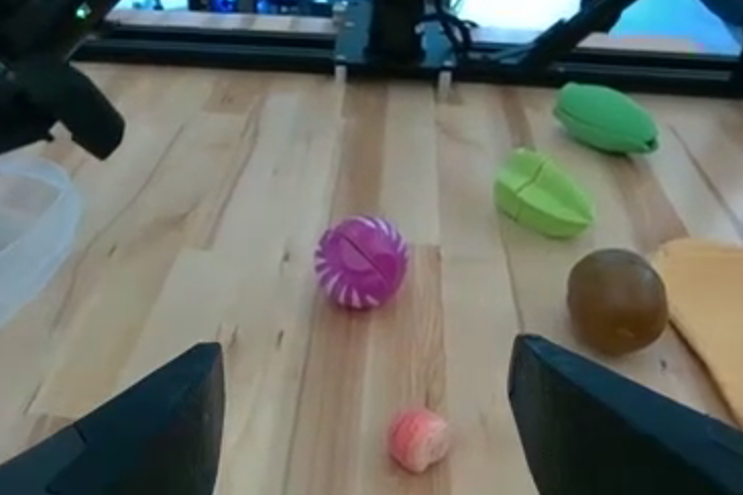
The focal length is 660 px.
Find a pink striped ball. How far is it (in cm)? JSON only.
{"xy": [363, 257], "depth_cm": 38.0}
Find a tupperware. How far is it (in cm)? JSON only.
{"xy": [9, 202], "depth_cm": 48.7}
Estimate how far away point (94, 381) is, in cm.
35.3
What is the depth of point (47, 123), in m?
0.38
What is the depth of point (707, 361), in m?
0.35
